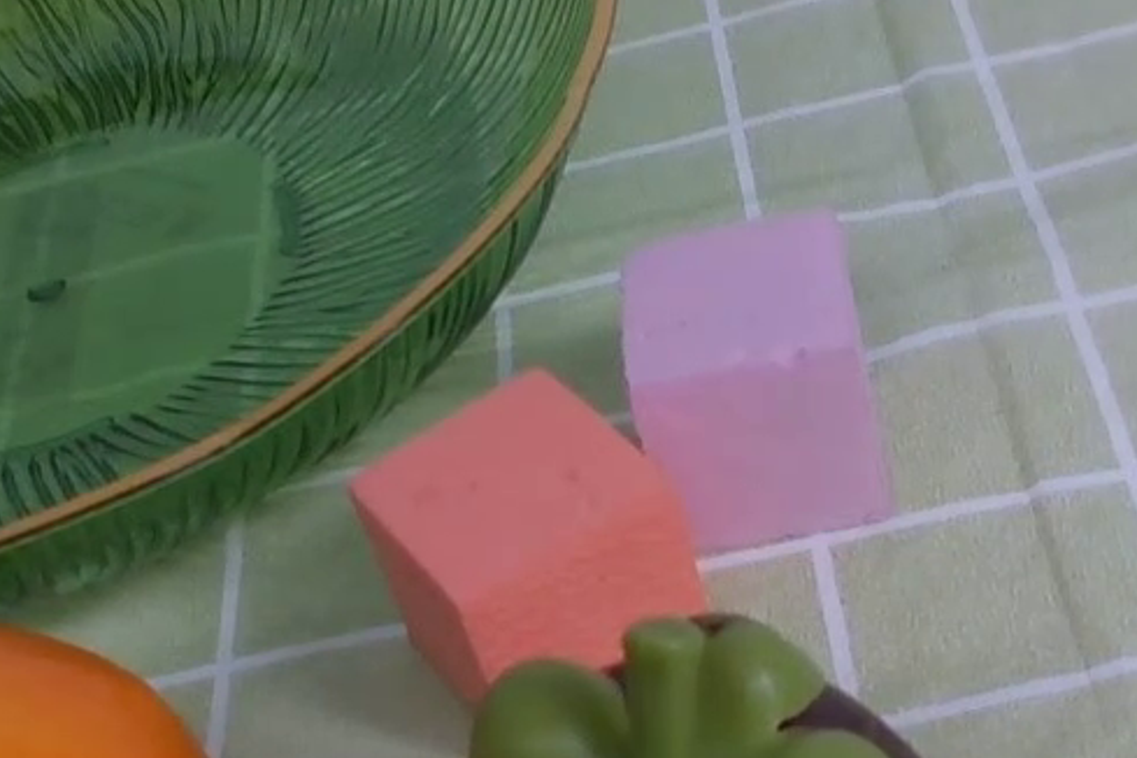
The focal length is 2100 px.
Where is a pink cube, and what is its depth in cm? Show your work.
Location: (740, 310)
Endpoints: (719, 228), (779, 538)
Apparent span = sqrt((779 - 719)^2 + (538 - 228)^2) = 316 px
Physical span: about 4.9 cm
Distance = focal length * physical span / apparent span = 2100 * 4.9 / 316 = 32.6 cm
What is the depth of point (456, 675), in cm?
30.7
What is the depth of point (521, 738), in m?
0.22
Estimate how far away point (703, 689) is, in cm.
21.1
